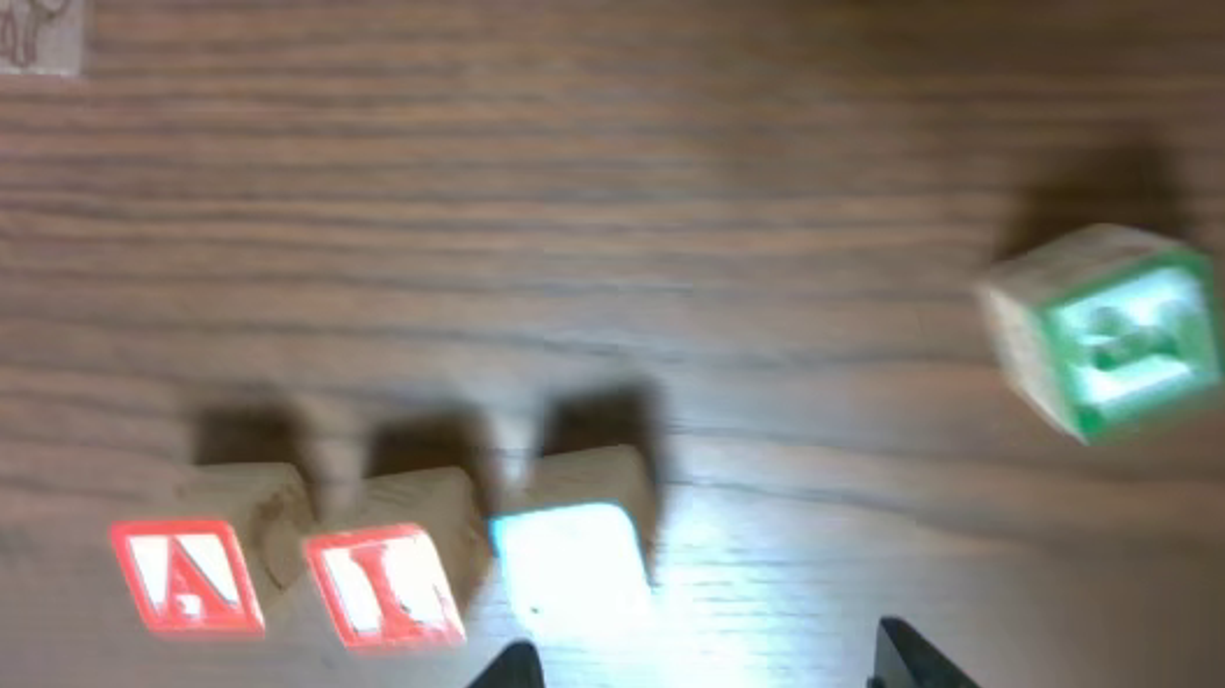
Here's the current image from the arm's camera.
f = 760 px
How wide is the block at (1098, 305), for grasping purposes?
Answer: Roughly 0.044 meters.
